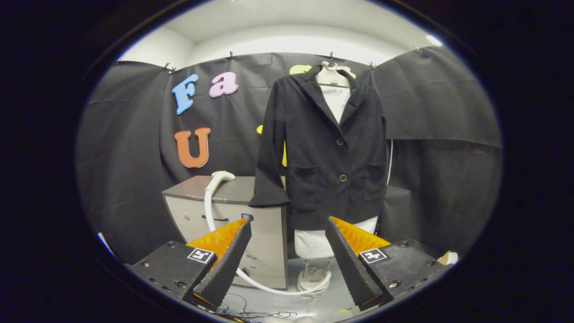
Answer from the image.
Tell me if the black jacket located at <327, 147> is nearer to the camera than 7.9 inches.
nope
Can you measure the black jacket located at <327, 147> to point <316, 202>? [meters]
0.194 meters
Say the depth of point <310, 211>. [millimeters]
421 millimeters
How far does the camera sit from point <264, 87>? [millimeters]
786 millimeters
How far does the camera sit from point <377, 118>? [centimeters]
43.7 centimeters
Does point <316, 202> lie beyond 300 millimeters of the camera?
yep
